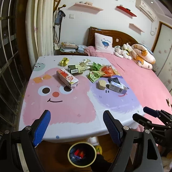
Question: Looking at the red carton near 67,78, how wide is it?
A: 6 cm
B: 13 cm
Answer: A

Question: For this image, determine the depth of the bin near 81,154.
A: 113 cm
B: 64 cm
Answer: B

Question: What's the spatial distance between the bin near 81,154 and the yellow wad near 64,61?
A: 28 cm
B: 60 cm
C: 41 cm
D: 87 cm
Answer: D

